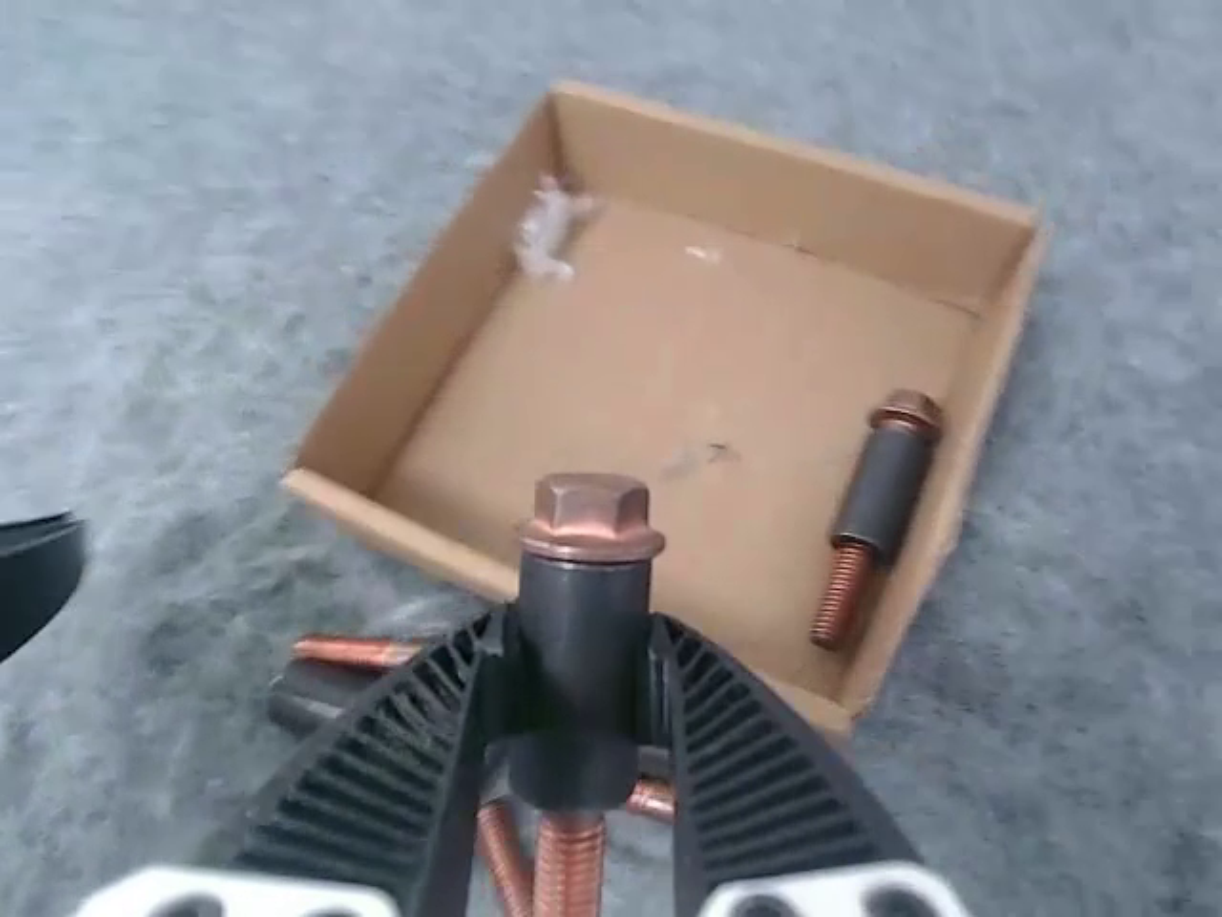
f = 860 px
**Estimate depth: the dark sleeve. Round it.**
Around 11 centimeters

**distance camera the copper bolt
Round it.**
Around 11 centimeters

